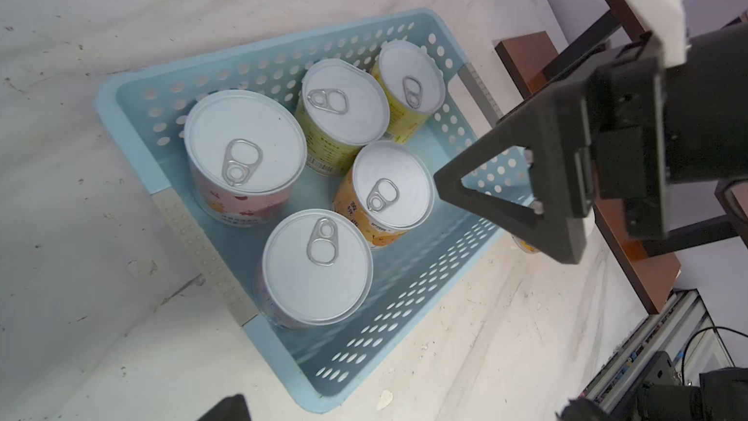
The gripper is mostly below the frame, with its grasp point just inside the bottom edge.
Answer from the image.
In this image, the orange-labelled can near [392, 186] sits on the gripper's left.
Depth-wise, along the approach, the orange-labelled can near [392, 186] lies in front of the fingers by 19.7 cm.
